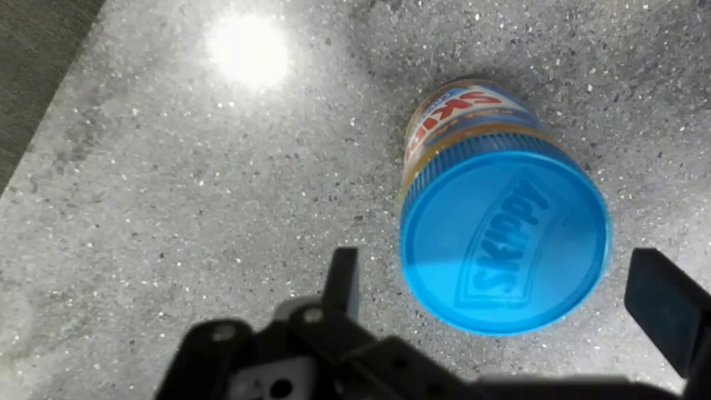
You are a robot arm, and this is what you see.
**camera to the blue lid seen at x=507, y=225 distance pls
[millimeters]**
163 mm.

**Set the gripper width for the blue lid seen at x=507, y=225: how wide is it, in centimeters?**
The blue lid seen at x=507, y=225: about 6.9 cm.

